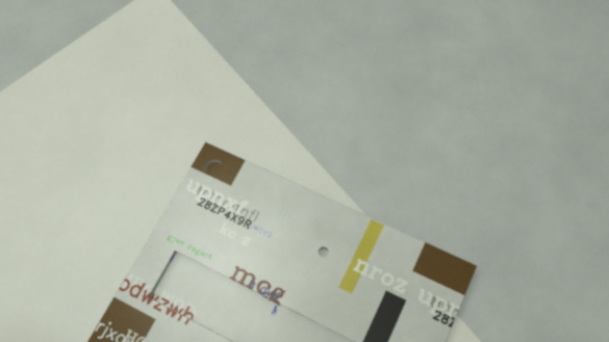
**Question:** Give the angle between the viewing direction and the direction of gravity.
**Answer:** approximately 22°

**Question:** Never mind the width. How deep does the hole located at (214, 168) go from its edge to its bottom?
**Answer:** approximately 0.004 metres

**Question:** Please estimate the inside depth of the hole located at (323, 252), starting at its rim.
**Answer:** approximately 0.006 metres

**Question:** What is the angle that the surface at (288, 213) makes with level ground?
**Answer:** approximately 0°

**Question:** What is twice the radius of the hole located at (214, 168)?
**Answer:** approximately 0.014 metres

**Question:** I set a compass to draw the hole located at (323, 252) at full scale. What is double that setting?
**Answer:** approximately 0.007 metres

